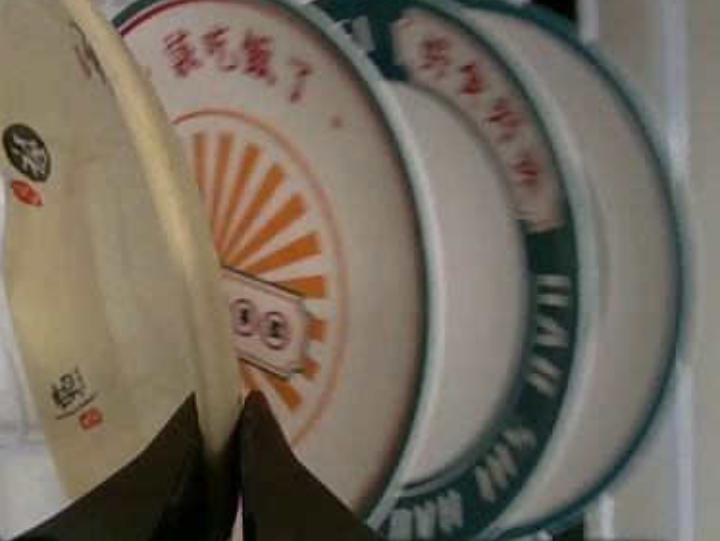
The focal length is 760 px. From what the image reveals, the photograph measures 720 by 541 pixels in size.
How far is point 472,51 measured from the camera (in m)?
0.21

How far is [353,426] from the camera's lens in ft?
0.64

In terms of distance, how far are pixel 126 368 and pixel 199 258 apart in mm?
92

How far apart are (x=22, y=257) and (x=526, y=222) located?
14.6 cm

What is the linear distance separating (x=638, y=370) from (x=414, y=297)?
2.93 inches

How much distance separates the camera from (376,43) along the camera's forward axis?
0.23 meters

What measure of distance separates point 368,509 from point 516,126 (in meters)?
0.10

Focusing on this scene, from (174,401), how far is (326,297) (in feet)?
0.17

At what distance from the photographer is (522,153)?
0.20 meters

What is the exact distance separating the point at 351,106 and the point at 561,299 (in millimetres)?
69

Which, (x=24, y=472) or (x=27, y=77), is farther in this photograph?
(x=24, y=472)

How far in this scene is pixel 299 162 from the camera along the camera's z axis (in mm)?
208

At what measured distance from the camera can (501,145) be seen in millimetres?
206

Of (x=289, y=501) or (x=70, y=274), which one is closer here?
(x=289, y=501)

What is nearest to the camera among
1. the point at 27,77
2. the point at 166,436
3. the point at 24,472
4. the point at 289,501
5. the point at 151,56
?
the point at 289,501

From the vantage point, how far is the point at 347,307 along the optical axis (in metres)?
0.20

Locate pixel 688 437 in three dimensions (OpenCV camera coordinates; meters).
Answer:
(0.164, 0.085, 0.398)

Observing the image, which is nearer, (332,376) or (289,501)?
(289,501)

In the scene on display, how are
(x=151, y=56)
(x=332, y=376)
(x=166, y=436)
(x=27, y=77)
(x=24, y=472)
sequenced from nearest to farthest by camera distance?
(x=166, y=436) → (x=27, y=77) → (x=332, y=376) → (x=151, y=56) → (x=24, y=472)

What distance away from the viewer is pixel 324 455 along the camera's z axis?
205 mm

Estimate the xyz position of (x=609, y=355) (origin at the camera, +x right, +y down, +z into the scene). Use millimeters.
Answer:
(70, 24, 222)

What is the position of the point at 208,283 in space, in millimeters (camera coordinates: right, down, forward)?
(-25, 2, 122)

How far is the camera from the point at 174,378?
181 millimetres
